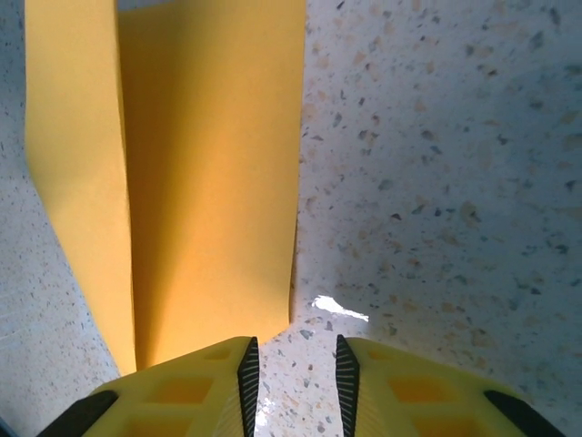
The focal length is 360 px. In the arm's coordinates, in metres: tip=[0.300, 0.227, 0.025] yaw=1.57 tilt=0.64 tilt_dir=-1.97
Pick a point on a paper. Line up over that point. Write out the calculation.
Paper: pixel (209, 181)
Spot straight below the gripper: (329, 326)
Offset right in the picture ≈ -0.045 m
Offset up in the picture ≈ 0.041 m
Picture right, in the arm's axes = (cos(yaw), sin(yaw)) = (cos(1.57), sin(1.57)) = (0.001, 1.000)
Picture up, in the arm's axes = (-sin(yaw), cos(yaw)) = (-1.000, 0.001)
Move = offset right × picture right + offset up × picture up = -0.045 × (0.001, 1.000) + 0.041 × (-1.000, 0.001) = (-0.041, -0.045) m
Goal = tip + move = (0.300, 0.227) + (-0.041, -0.045) = (0.259, 0.182) m
Length of the move = √((-0.041)² + (-0.045)²) = 0.061 m
Already lined up (within 0.02 m)? 0.061 ≥ 0.02, so no
